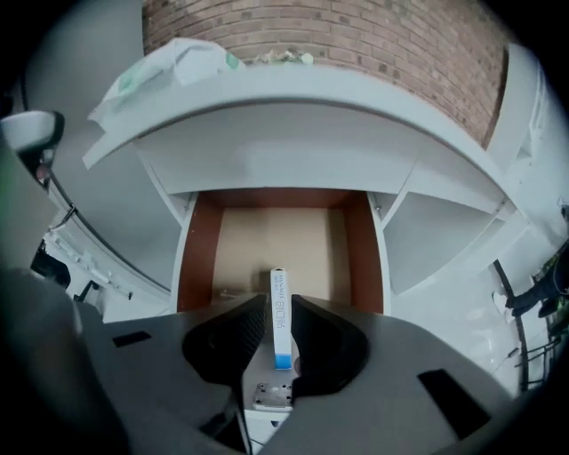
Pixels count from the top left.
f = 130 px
How far off is the point at 205,218 from whoever took this picture in inches? Digits only.
Answer:
8.6
Compare the depth of the point at 378,233 and the point at 212,240; which is closer to the camera?
Answer:
point at 378,233
Estimate how far from the lens the open drawer at pixel 197,259 is. (in inches) Digits only.
Answer:
7.7
